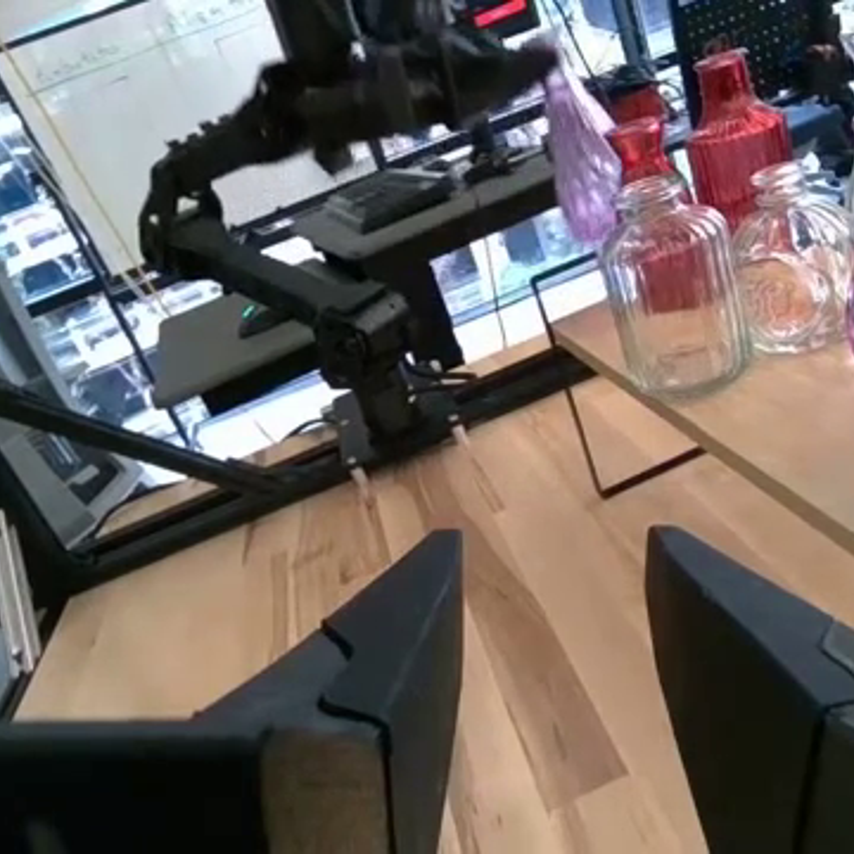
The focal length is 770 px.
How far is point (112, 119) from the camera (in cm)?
294.0
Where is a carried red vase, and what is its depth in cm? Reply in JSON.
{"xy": [741, 141], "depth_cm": 44.2}
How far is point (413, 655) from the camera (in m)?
0.068
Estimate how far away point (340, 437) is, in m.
0.805
